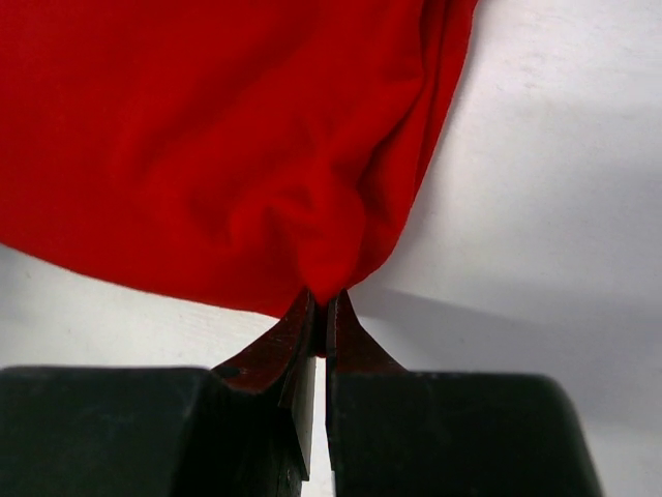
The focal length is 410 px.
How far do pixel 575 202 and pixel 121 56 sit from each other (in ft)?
0.583

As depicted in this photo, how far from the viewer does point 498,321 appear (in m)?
0.144

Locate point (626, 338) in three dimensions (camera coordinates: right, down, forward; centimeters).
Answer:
(9.4, 3.0, 13.1)

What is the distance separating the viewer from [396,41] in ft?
0.409

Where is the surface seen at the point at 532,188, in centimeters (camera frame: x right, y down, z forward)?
(6.2, -1.8, 13.0)

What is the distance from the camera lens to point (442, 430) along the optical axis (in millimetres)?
31

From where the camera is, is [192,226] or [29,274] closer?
[192,226]

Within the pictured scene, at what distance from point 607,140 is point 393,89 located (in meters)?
0.066

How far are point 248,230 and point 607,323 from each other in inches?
4.94

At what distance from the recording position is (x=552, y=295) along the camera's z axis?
0.136m

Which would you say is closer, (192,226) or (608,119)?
(608,119)

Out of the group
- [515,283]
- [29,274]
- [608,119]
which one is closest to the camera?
[608,119]

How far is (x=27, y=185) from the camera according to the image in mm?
189

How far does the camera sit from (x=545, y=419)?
31 millimetres

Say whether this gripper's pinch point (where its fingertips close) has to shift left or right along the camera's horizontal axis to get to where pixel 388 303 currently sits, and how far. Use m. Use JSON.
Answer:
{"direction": "right", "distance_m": 0.024}

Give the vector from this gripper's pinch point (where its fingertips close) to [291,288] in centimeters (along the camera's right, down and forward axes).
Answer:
(-1.3, -0.3, 0.3)

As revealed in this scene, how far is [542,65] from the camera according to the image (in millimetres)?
121

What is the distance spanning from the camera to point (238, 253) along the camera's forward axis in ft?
0.493

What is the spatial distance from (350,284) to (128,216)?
100 mm

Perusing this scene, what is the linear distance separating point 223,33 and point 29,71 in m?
0.103

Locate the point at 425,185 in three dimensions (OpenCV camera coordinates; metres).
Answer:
(0.030, -0.021, 0.141)

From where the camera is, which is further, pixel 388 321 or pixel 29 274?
pixel 29 274

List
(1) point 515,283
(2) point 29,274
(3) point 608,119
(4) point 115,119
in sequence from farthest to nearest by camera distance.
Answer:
1. (2) point 29,274
2. (4) point 115,119
3. (1) point 515,283
4. (3) point 608,119

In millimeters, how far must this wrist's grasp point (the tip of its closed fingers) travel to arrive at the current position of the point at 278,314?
25

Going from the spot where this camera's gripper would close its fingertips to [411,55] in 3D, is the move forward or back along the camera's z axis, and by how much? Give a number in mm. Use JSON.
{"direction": "back", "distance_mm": 24}

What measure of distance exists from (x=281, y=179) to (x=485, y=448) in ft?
0.422

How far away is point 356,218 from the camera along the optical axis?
0.134m
